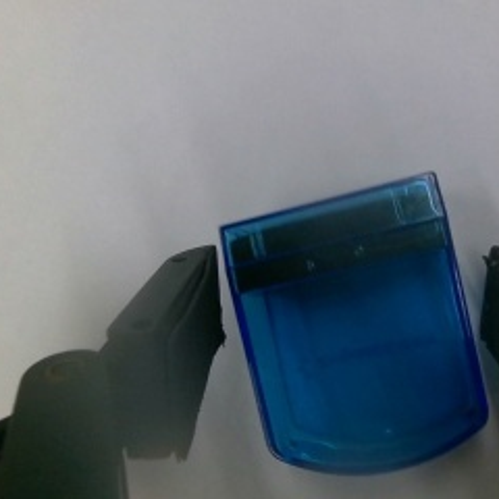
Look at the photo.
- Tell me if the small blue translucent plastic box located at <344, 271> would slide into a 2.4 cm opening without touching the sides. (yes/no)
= no
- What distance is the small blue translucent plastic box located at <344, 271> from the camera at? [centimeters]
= 8.1
